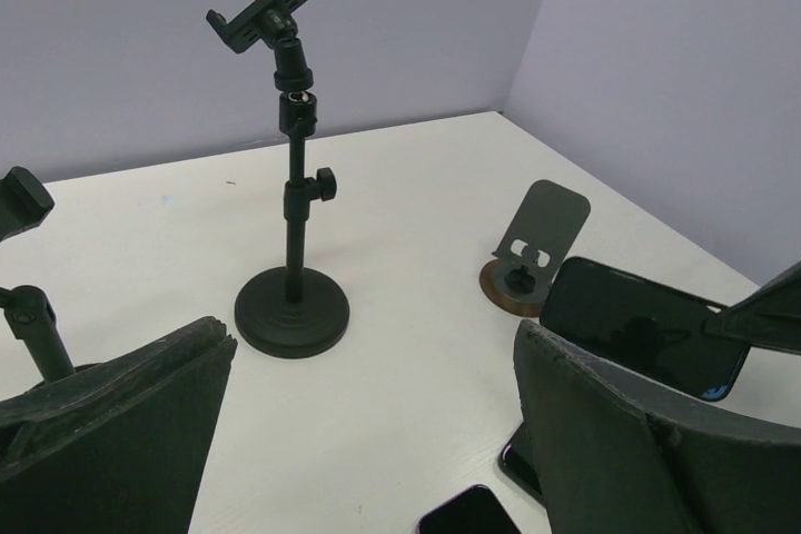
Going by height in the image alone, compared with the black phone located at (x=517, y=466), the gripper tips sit higher.
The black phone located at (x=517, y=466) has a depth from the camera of 39.9 centimeters.
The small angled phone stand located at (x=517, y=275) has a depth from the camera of 56.8 centimeters.
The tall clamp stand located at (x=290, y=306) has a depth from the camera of 46.8 centimeters.
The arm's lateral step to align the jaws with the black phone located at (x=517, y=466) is 11.5 centimeters right.
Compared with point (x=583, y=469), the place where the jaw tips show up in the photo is higher.
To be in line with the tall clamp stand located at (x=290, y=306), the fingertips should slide 8.8 centimeters left.
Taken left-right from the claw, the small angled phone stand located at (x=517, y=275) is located 15.8 centimeters right.
